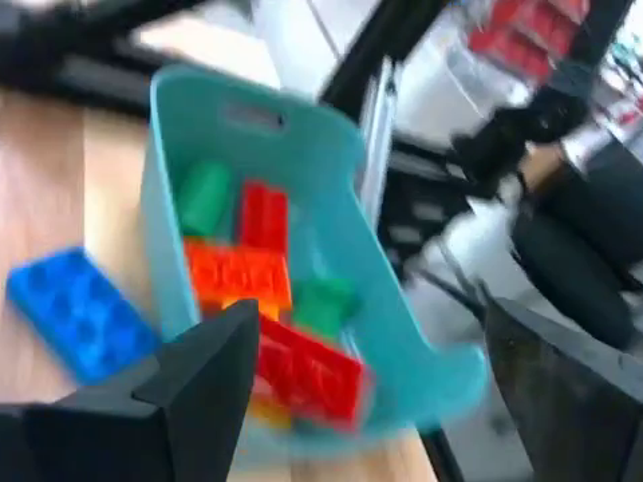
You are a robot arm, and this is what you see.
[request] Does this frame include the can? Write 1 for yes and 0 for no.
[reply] 0
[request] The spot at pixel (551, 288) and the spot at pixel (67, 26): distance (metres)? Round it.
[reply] 1.34
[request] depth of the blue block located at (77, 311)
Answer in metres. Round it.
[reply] 0.19
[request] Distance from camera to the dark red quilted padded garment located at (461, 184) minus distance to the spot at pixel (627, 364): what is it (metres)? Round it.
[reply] no dark red quilted padded garment in view
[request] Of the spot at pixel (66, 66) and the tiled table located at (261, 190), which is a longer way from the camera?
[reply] no tiled table visible
